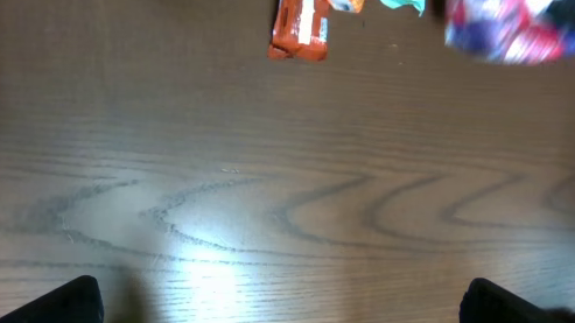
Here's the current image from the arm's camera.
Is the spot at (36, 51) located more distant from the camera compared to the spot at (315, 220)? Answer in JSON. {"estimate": false}
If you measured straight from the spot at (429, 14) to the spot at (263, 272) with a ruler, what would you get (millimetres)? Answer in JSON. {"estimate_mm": 299}
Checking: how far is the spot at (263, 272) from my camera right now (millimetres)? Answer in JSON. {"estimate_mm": 380}
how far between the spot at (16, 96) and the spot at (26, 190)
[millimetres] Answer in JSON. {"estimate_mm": 77}
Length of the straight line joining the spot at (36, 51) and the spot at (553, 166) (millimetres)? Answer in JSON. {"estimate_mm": 537}
